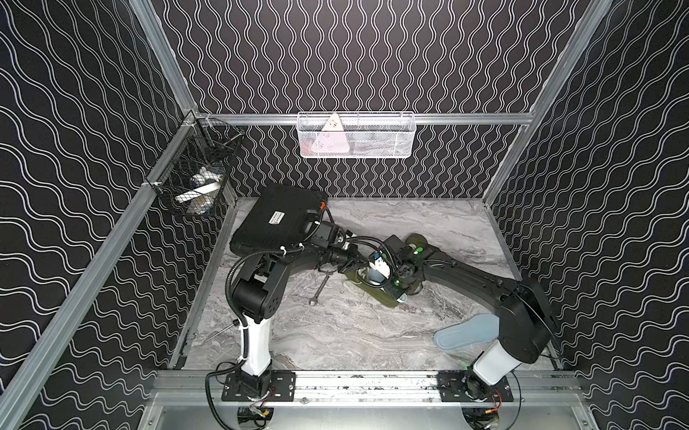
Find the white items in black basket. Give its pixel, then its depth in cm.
(205, 182), 86.8 cm
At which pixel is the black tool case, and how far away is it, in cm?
(276, 223), 104.8 cm
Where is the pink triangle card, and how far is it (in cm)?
(332, 138), 88.0 cm
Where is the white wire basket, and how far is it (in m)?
(365, 135), 1.302 m
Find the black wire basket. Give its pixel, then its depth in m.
(192, 171), 0.962 m
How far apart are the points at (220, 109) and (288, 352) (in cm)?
85.7
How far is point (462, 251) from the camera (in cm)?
105.6
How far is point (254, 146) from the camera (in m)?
1.069
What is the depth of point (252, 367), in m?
0.627
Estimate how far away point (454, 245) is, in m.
1.079
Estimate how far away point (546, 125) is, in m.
0.912
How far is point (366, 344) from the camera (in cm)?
84.1
